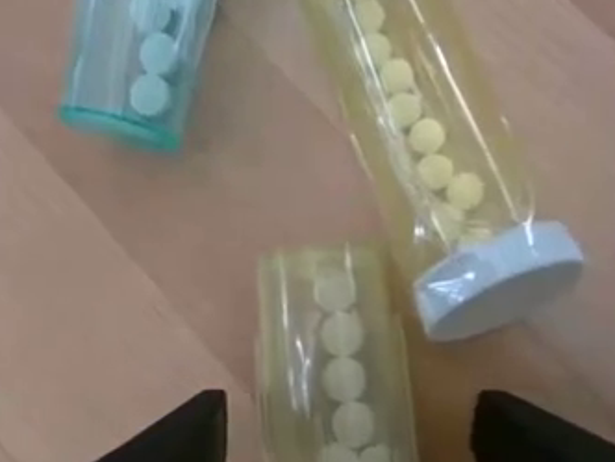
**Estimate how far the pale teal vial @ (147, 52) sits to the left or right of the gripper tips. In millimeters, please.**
Left 39 millimeters

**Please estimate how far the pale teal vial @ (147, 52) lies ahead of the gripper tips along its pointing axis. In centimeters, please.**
1.7 centimeters

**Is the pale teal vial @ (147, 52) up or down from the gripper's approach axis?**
Up

